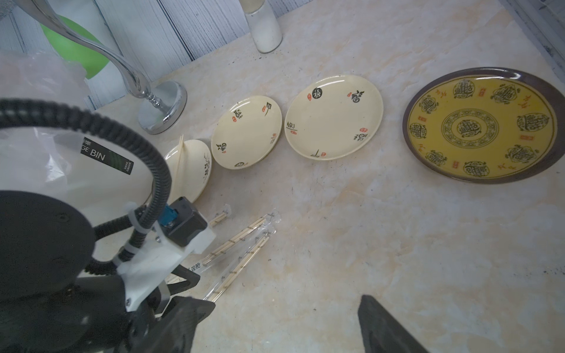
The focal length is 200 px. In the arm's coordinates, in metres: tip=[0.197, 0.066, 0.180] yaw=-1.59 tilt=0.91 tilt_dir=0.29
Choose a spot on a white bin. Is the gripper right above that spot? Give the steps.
White bin: at (91, 182)
Spot straight below the gripper: (331, 285)
Gap right in the image ~ -0.365 m
Gap up in the image ~ 0.142 m
Image right, in the arm's axes = (cos(yaw), sin(yaw)) = (cos(-1.59), sin(-1.59)) = (-0.019, -1.000)
Image up, in the arm's axes = (-sin(yaw), cos(yaw)) = (1.000, -0.019)
Move = gap right * image right + gap up * image up = -0.365 * (-0.019, -1.000) + 0.142 * (1.000, -0.019) = (0.149, 0.362) m
Goal = tip + move = (0.197, 0.066) + (0.149, 0.362) = (0.346, 0.428) m
Length of the move = sqrt(0.149**2 + 0.362**2) = 0.391 m
Lined up (within 0.02 m)? 0.391 >= 0.02, so no
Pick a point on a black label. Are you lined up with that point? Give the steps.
Black label: at (107, 156)
Spot straight below the gripper: (331, 285)
Gap right in the image ~ -0.353 m
Gap up in the image ~ 0.188 m
Image right, in the arm's axes = (cos(yaw), sin(yaw)) = (cos(-1.59), sin(-1.59)) = (-0.019, -1.000)
Image up, in the arm's axes = (-sin(yaw), cos(yaw)) = (1.000, -0.019)
Move = gap right * image right + gap up * image up = -0.353 * (-0.019, -1.000) + 0.188 * (1.000, -0.019) = (0.195, 0.349) m
Goal = tip + move = (0.197, 0.066) + (0.195, 0.349) = (0.392, 0.415) m
Length of the move = sqrt(0.195**2 + 0.349**2) = 0.400 m
Lined up (within 0.02 m)? 0.400 >= 0.02, so no
